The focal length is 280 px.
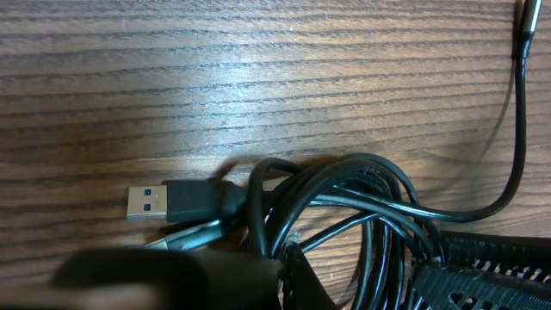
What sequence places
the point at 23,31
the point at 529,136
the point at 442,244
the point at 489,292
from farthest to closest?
the point at 529,136 → the point at 442,244 → the point at 489,292 → the point at 23,31

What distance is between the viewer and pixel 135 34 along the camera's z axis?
0.10m

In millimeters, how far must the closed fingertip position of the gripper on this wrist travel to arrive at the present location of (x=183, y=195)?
40

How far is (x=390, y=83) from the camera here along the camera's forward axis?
0.14m

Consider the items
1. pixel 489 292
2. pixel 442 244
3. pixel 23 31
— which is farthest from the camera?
pixel 442 244

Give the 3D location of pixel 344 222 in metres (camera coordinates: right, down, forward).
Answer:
(0.033, 0.032, 0.133)

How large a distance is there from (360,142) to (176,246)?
0.319ft

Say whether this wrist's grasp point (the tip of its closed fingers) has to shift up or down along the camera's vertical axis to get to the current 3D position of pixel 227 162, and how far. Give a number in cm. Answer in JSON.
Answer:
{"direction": "up", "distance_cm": 3.1}

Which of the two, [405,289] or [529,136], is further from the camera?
[529,136]

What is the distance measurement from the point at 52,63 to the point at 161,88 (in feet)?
0.11

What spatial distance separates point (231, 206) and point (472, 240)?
12.1cm

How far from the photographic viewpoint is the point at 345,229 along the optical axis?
13.3 cm

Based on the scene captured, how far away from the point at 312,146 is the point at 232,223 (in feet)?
0.17

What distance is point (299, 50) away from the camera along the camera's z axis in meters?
0.12

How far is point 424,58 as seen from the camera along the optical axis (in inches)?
5.98

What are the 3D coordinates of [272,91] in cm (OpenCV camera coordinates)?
(-0.2, -2.7, 12.0)

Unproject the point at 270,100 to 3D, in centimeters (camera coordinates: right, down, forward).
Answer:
(-0.2, -2.4, 12.0)

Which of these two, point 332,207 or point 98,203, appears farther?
point 332,207

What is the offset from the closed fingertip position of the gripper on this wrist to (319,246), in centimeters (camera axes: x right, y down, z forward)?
(2.3, 1.2, 4.4)

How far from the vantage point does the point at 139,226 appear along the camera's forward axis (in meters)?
0.11

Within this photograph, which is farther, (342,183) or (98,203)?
(342,183)

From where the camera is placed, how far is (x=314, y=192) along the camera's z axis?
0.10 meters

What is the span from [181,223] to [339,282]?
89 millimetres

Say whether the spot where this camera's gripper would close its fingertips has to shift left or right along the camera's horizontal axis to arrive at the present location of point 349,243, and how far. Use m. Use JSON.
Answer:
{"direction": "right", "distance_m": 0.039}

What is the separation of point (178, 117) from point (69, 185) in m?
0.04

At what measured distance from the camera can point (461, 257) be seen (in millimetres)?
135

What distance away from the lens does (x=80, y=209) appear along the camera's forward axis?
9.8 centimetres
